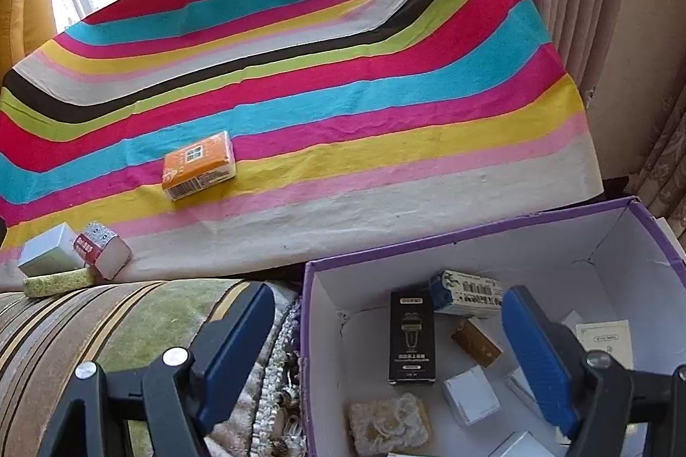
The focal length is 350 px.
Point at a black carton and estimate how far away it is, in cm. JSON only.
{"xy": [412, 336], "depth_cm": 27.8}
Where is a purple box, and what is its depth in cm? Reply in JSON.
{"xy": [685, 271], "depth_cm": 21.2}
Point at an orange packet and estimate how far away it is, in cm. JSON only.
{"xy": [199, 164], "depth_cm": 29.1}
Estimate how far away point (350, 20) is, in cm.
54.3
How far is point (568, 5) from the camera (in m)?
0.46
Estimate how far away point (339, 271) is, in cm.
26.1
